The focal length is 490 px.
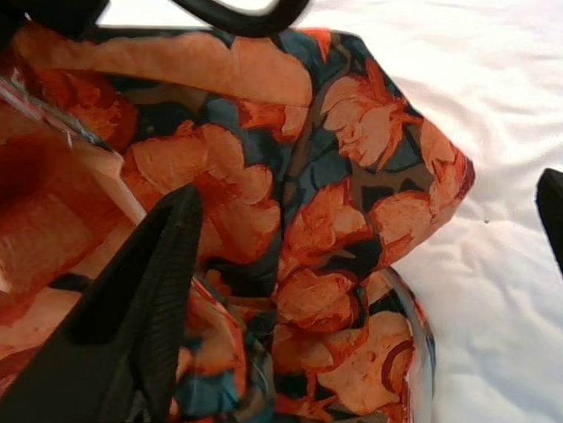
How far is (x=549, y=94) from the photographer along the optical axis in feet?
1.457

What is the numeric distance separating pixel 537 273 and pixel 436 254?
8.0cm

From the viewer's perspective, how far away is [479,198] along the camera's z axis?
0.417 meters

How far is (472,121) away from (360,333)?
233mm

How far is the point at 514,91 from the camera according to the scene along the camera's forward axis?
0.459 meters

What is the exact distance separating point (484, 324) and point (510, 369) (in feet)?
0.122

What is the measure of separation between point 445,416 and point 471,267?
120 millimetres

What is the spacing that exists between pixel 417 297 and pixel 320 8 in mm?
402

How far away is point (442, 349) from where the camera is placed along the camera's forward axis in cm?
36.1

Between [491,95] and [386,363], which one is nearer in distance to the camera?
[386,363]

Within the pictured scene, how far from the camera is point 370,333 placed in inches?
15.22

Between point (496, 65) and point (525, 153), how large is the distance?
4.54 inches

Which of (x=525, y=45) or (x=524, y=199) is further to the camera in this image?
(x=525, y=45)

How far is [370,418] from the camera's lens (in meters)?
0.353

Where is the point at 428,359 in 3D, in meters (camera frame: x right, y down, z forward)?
(0.111, 0.112, 0.357)

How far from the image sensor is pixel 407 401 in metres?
0.351

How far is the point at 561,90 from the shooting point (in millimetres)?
442

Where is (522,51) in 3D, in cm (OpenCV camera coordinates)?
(24.9, -16.6, 48.1)

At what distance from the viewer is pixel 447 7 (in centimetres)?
54.8

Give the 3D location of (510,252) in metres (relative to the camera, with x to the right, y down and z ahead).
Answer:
(0.188, 0.033, 0.382)
